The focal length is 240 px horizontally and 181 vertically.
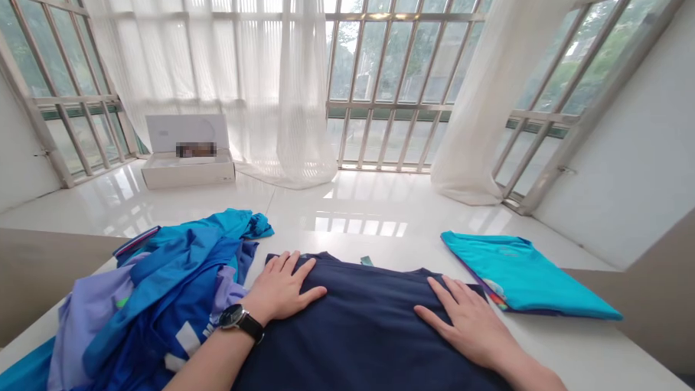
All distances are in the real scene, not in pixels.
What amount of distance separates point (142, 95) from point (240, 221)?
98.9 centimetres

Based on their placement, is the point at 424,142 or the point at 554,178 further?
the point at 424,142

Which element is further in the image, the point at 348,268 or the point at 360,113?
the point at 360,113

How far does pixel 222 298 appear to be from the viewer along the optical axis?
37.0 cm

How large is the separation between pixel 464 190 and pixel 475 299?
66.2 centimetres

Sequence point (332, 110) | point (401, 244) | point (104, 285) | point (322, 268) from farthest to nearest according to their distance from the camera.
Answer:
point (332, 110) → point (401, 244) → point (322, 268) → point (104, 285)

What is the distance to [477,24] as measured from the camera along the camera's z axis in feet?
2.82

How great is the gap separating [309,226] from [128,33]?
151.5 cm

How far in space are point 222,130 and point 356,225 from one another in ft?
3.46

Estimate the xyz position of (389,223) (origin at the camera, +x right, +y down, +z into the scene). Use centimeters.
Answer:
(23.6, 21.4, 156.4)

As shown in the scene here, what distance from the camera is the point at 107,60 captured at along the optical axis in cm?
70.2

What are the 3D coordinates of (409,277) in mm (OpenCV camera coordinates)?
(112, 202, 533)

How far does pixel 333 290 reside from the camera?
470 mm

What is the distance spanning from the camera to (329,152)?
42.21 inches

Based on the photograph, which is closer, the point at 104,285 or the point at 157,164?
the point at 104,285

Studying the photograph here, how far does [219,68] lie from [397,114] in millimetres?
828

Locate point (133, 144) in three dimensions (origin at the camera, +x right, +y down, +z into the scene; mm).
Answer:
(-1172, -357, 1053)

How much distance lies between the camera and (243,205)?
1283 mm

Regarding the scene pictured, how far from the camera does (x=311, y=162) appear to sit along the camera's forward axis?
1116 millimetres

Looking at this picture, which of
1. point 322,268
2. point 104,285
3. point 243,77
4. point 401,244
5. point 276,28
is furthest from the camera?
point 243,77

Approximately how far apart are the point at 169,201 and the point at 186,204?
0.317 feet

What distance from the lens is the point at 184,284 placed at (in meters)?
0.34

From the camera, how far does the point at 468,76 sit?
96.0cm
